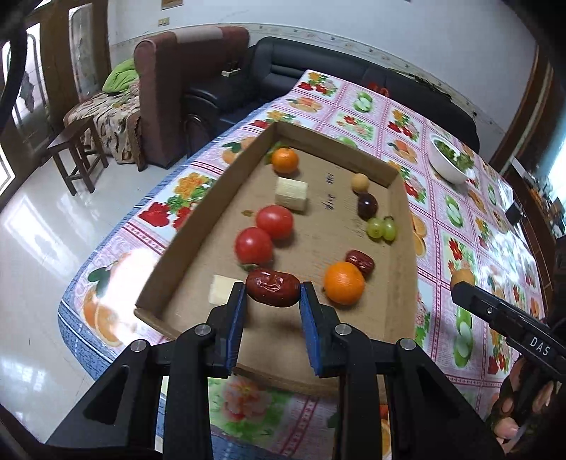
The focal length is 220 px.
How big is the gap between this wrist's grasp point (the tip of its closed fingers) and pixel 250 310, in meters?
0.049

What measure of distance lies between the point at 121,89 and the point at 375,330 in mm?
2462

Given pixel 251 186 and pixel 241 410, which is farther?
pixel 251 186

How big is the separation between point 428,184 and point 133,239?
1.553 feet

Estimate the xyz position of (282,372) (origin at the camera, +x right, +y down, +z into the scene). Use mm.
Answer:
(8, 107, 141)

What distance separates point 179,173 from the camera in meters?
0.254

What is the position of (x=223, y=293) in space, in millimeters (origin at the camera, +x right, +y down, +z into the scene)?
(-34, 43, 145)

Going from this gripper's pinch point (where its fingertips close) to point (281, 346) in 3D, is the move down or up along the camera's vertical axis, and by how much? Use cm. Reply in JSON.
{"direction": "down", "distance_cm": 5.4}

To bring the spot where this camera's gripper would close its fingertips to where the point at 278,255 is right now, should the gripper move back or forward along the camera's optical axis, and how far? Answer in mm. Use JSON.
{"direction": "forward", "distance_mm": 70}

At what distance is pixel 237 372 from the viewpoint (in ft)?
0.367

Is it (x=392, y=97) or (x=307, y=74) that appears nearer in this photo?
(x=307, y=74)

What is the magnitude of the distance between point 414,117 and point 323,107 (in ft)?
0.909

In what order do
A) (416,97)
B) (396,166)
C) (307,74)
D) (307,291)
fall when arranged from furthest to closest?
1. (416,97)
2. (307,74)
3. (396,166)
4. (307,291)

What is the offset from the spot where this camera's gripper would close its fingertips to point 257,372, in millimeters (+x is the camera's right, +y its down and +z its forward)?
(-11, 67, 5)

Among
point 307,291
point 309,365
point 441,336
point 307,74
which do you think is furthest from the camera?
point 307,74

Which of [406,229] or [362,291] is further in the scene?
[406,229]

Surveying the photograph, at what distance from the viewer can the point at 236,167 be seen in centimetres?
22.6

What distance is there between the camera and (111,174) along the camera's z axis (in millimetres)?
1293

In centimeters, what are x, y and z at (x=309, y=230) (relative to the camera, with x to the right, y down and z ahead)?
(3.8, -0.2, 22.4)

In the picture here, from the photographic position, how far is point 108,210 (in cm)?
111.9

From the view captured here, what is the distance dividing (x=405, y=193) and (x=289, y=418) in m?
0.281

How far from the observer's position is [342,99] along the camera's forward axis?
45.3 centimetres

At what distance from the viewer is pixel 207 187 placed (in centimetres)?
23.9

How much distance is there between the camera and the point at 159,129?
1089mm

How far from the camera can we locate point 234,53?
1.193m

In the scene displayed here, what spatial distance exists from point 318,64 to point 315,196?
141.7 centimetres

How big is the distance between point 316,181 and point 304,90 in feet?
1.120
